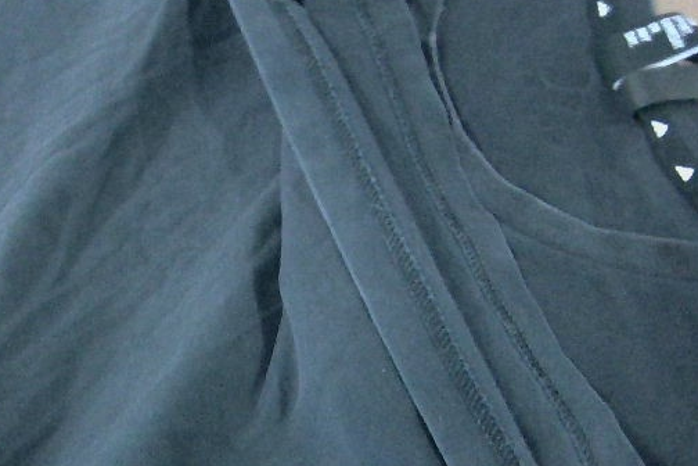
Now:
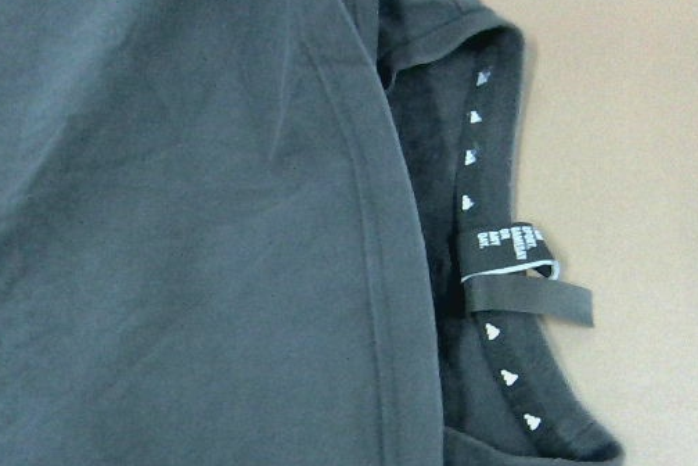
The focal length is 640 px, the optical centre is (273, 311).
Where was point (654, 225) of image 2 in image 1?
out of view
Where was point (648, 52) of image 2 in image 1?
out of view
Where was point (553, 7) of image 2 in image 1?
out of view
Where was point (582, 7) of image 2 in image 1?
out of view
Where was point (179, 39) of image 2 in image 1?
out of view
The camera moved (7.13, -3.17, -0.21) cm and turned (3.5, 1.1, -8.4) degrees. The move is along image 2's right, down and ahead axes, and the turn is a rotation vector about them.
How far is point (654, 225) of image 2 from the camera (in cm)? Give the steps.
Match in image 1: out of view, so can't triangulate
Depth: about 26.3 cm
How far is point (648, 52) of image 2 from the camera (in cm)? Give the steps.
Match in image 1: out of view, so can't triangulate
Depth: about 29.9 cm
